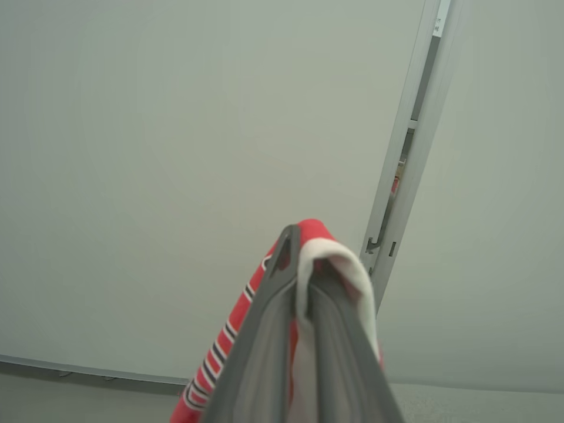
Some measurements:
distance camera the spot at pixel (x=402, y=305)
66.9 centimeters
please estimate depth for the spot at pixel (x=476, y=100)
55.2 centimeters
What distance separates the spot at pixel (x=459, y=230) from the camera?
62.6 centimeters
Depth reading at the spot at pixel (x=111, y=138)?
54.2 centimeters
Relative to the camera, is the spot at pixel (x=244, y=269) farther off than the spot at pixel (x=116, y=40)? Yes or no?
Yes
